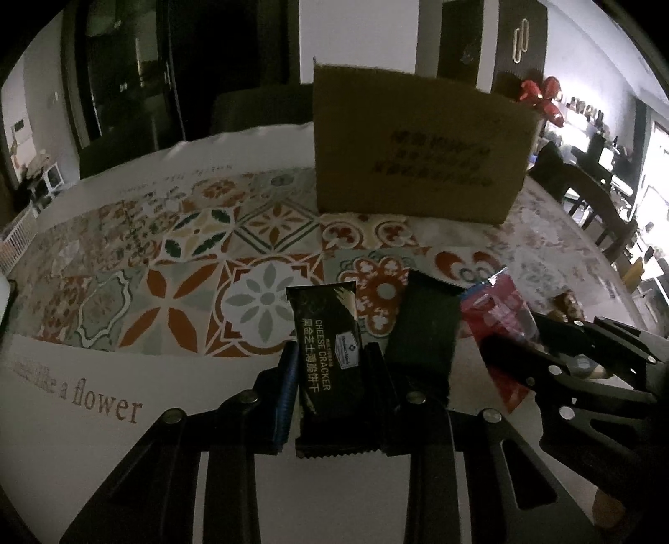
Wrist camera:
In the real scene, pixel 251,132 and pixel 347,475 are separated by 64.2 cm, point to point.
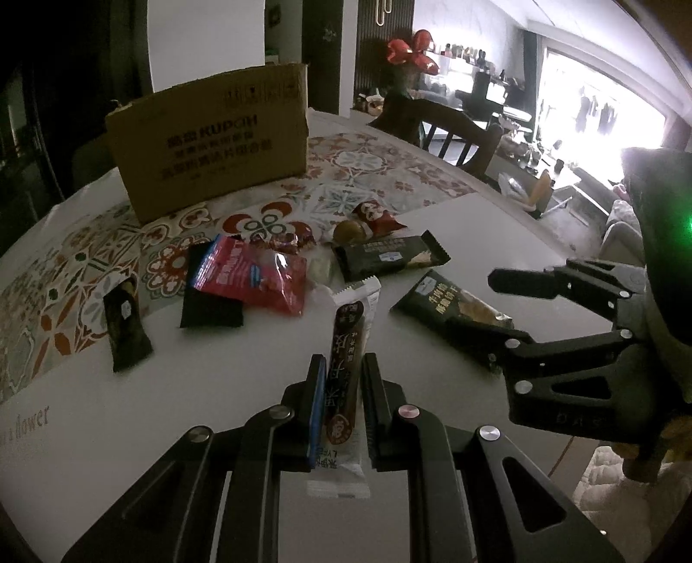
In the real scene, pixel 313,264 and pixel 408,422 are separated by 14.9 cm, point to point.
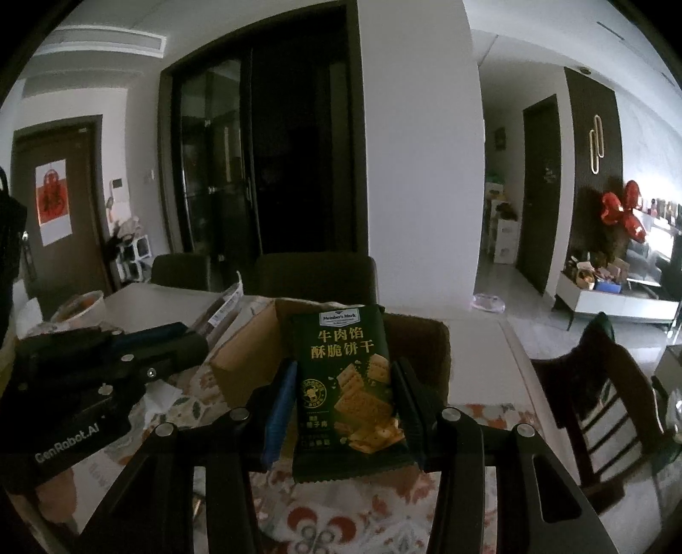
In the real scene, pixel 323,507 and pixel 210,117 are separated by 205.2 cm, point to point.
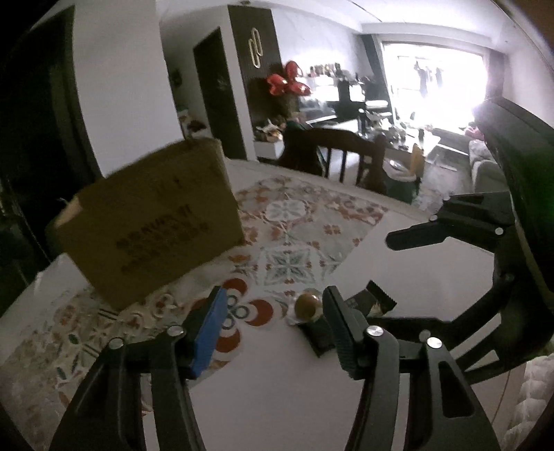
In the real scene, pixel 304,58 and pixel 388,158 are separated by 208.3 cm, point to point.
